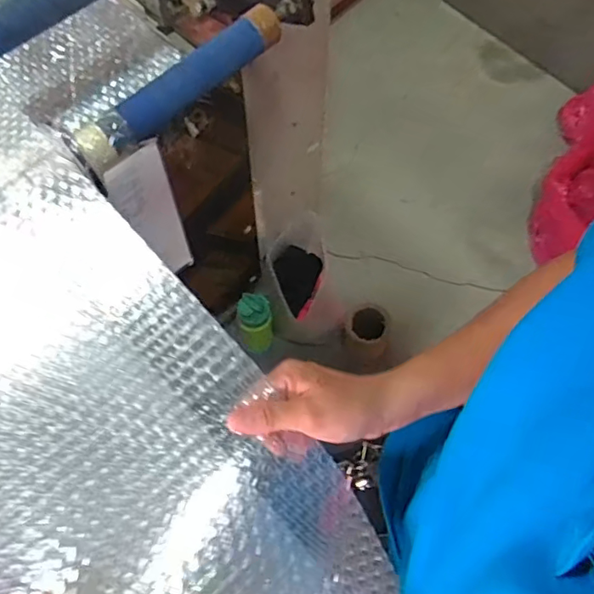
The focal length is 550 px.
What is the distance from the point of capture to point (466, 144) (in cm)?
177.9

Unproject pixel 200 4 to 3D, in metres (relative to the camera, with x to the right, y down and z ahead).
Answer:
(-0.110, -0.331, 0.630)

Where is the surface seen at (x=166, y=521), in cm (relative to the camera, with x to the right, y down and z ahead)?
(-8.6, 14.8, 34.7)

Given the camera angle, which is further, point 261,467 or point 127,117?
point 127,117

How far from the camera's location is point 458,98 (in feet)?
5.504

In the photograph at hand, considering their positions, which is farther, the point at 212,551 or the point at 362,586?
the point at 362,586

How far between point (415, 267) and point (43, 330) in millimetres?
1118

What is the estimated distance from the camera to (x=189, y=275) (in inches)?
36.76

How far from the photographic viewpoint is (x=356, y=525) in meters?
0.401

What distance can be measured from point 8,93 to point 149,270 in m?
0.349

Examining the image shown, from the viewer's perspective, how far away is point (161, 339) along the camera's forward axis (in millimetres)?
391

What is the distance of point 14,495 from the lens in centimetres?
33.6

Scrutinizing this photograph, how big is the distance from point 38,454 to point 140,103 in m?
0.304

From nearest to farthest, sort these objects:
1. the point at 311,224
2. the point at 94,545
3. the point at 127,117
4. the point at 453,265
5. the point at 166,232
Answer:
1. the point at 94,545
2. the point at 127,117
3. the point at 166,232
4. the point at 311,224
5. the point at 453,265

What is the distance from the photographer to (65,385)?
14.64 inches

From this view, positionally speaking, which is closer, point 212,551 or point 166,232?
point 212,551

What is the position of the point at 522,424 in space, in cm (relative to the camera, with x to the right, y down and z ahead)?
(12.7, 7.3, 31.7)

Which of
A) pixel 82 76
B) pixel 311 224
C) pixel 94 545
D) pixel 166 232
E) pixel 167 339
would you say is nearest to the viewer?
pixel 94 545

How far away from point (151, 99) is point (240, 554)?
378mm

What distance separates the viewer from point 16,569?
32.1cm

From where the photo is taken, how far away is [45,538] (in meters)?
0.330

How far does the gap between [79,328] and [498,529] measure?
0.302 meters
